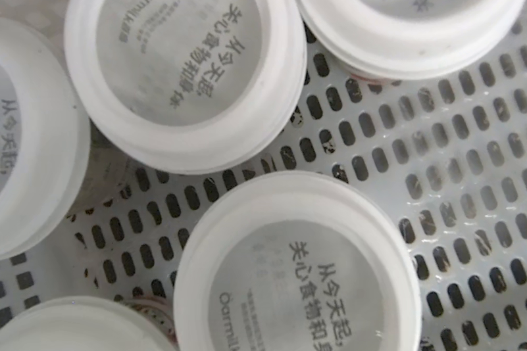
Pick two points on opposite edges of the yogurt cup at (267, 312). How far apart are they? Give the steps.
Real size ≈ 6.6 cm
Edge pixels: (175, 321), (419, 299)
Size in the image = √((419 - 175)² + (321 - 299)²) = 245 px
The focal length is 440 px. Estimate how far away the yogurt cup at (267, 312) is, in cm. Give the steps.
Distance = focal length × real size / size in the image = 440 × 6.6 / 245 = 11.9 cm
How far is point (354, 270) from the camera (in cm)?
12.0
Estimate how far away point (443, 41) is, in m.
0.12
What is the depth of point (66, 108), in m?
0.13
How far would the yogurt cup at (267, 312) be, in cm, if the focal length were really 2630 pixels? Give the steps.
Distance = focal length × real size / size in the image = 2630 × 6.6 / 245 = 70.8 cm
